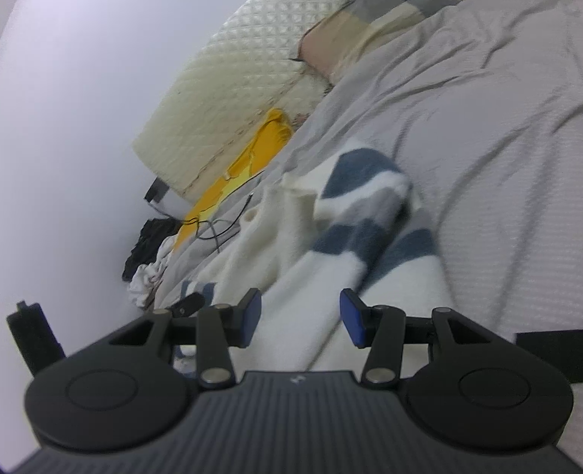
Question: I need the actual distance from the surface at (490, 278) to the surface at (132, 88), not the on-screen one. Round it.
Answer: Around 146 centimeters.

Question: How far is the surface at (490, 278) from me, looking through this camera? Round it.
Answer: Around 17 centimeters.

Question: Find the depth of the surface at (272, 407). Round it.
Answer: Around 5 centimeters.

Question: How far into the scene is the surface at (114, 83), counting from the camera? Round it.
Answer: Around 101 centimeters.

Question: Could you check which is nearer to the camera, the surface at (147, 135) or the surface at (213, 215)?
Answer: The surface at (213, 215).

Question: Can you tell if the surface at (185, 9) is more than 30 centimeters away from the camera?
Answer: Yes.

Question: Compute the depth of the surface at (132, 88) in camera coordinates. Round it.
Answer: Around 103 centimeters.

